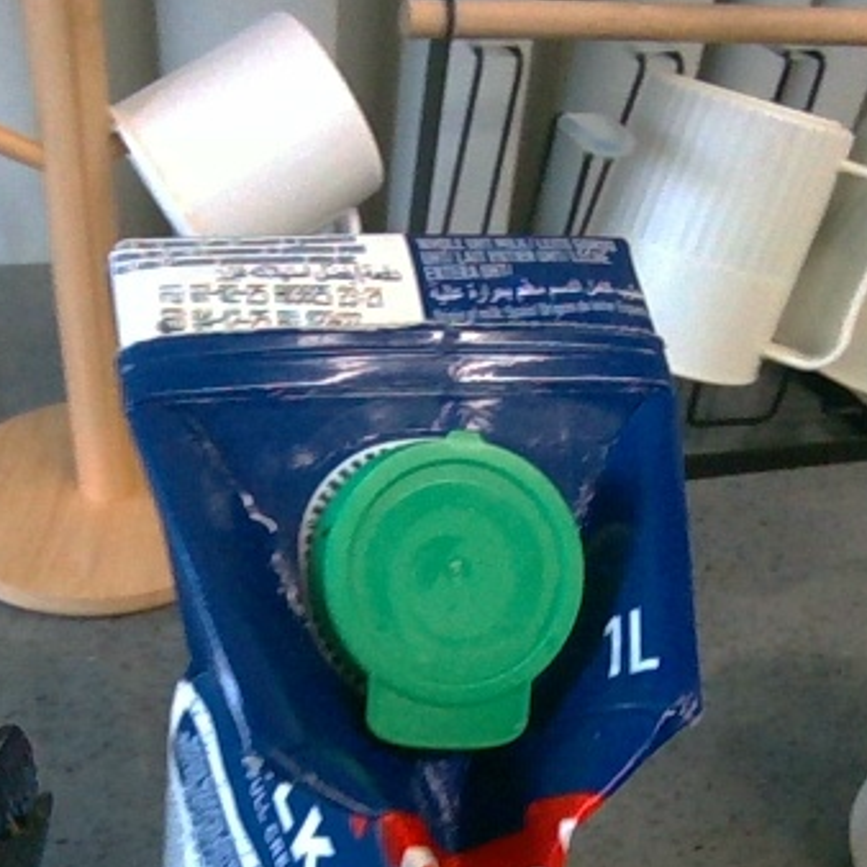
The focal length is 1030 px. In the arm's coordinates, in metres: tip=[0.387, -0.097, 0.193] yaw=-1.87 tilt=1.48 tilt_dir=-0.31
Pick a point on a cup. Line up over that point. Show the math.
Cup: pixel (250, 139)
Where the gripper would land: (435, 801)
Error right in the picture ≈ -0.040 m
Error up in the picture ≈ 0.248 m
Picture right, in the arm's axes = (cos(yaw), sin(yaw)) = (cos(-1.87), sin(-1.87)) = (-0.295, -0.956)
Picture up, in the arm's axes = (-sin(yaw), cos(yaw)) = (0.956, -0.295)
Move = error right × picture right + error up × picture up = -0.040 × (-0.295, -0.956) + 0.248 × (0.956, -0.295) = (0.249, -0.035) m
Goal = tip + move = (0.387, -0.097) + (0.249, -0.035) = (0.636, -0.132) m
Distance to move = √(0.249² + (-0.035)²) = 0.251 m
Lined up before moving (within 0.02 m)? 0.251 ≥ 0.02, so no
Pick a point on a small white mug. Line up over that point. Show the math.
Small white mug: pixel (724, 183)
Where the gripper would land: (435, 801)
Error right in the picture ≈ 0.120 m
Error up in the picture ≈ 0.283 m
Picture right, in the arm's axes = (cos(yaw), sin(yaw)) = (cos(-1.87), sin(-1.87)) = (-0.295, -0.956)
Picture up, in the arm's axes = (-sin(yaw), cos(yaw)) = (0.956, -0.295)
Move = error right × picture right + error up × picture up = 0.120 × (-0.295, -0.956) + 0.283 × (0.956, -0.295) = (0.235, -0.198) m
Goal = tip + move = (0.387, -0.097) + (0.235, -0.198) = (0.622, -0.295) m
Distance to move = √(0.235² + (-0.198)²) = 0.307 m
Lined up before moving (within 0.02 m)? 0.307 ≥ 0.02, so no
